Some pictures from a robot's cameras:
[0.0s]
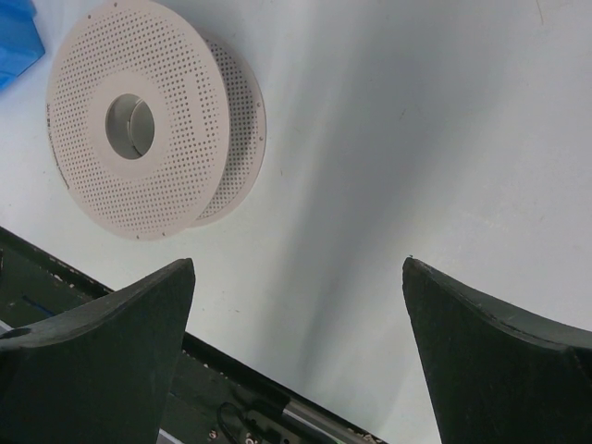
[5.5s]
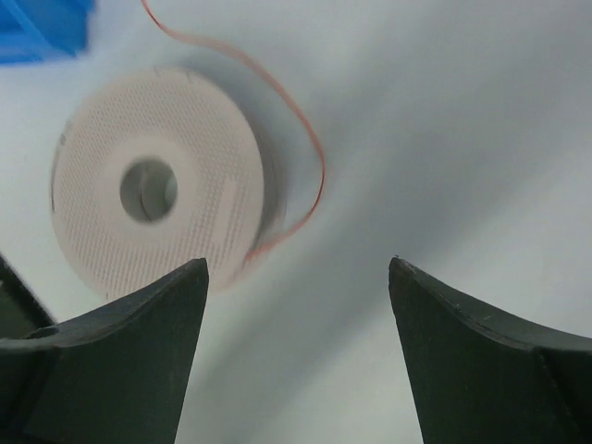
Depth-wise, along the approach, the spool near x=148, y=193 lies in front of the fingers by fourteen centimetres.
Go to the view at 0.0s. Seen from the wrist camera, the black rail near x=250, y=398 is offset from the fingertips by five centimetres left.
